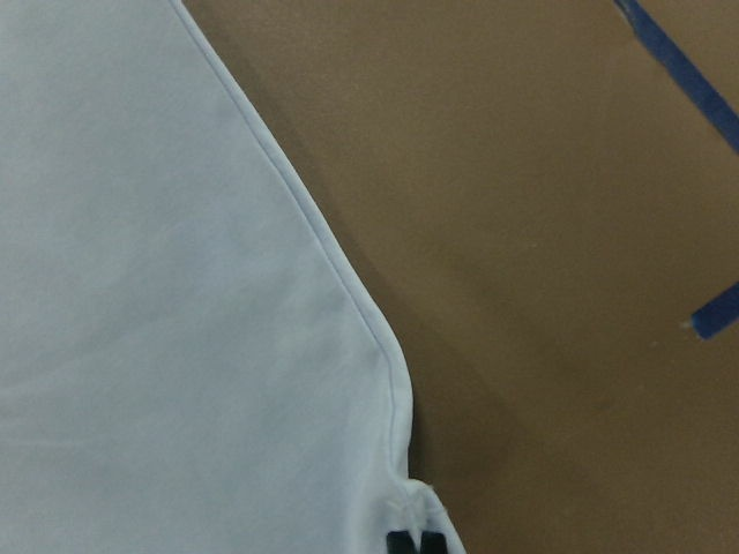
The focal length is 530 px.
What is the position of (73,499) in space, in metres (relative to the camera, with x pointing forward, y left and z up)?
(0.194, 0.109, -0.082)

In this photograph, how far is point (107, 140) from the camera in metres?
0.220

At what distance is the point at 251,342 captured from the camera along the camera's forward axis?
0.201m

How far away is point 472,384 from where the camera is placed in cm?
19.3

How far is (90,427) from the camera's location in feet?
0.652

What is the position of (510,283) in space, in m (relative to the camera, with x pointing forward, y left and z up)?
(0.199, -0.052, -0.003)

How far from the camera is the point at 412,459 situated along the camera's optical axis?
0.622 feet

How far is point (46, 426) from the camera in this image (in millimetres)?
200

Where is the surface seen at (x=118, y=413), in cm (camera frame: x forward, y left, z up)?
(19.9, 9.4, -5.2)

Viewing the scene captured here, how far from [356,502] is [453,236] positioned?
10.3 cm

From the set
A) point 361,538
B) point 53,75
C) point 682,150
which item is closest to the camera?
point 361,538

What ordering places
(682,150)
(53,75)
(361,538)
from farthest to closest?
(53,75) → (682,150) → (361,538)

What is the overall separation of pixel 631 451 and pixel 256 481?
0.434 feet

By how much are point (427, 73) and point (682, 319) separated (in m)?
0.135

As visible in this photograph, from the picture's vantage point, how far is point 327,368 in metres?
0.196

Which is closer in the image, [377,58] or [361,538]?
[361,538]

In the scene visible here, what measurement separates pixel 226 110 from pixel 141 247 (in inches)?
2.58

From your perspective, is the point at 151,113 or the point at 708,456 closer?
the point at 708,456

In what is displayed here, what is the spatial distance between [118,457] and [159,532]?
0.031 meters

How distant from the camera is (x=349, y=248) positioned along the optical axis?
0.675ft

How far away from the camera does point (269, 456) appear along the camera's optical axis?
193 millimetres

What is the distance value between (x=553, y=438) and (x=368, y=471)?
0.217 ft

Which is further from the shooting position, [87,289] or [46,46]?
[46,46]
